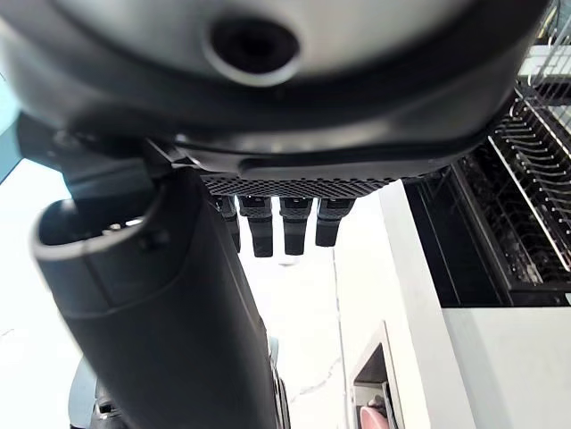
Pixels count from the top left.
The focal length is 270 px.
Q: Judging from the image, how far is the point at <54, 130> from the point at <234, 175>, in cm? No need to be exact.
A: Around 4 cm.
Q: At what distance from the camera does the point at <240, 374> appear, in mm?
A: Around 67 mm.
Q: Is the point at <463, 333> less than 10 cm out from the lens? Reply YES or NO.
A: NO.
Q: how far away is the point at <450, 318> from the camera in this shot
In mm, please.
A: Around 254 mm.
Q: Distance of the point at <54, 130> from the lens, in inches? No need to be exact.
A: Around 2 in.
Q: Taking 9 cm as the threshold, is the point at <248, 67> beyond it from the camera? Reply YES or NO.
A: NO.
